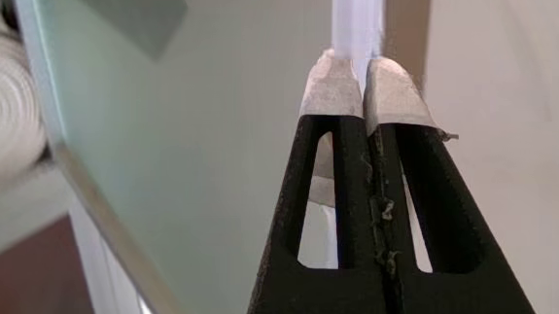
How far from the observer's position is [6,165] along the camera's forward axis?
0.792 m

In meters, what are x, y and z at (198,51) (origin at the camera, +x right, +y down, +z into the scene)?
(-0.059, -0.077, 0.454)

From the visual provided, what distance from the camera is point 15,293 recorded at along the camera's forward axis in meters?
0.843

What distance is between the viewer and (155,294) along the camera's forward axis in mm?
651

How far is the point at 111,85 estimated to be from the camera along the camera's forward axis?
60.0 centimetres

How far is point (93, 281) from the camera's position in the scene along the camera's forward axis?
0.925 meters

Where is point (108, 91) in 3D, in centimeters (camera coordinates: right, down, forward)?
(-16.5, -6.4, 61.1)

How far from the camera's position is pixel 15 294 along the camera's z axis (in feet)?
2.769

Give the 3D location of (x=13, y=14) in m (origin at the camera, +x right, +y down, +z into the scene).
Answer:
(-0.322, -0.173, 0.761)

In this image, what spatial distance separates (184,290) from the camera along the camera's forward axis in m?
0.630

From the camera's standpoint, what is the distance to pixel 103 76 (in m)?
0.605

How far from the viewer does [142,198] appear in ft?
2.062

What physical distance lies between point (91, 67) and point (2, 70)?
0.186 meters

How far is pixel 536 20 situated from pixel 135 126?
1.226 ft
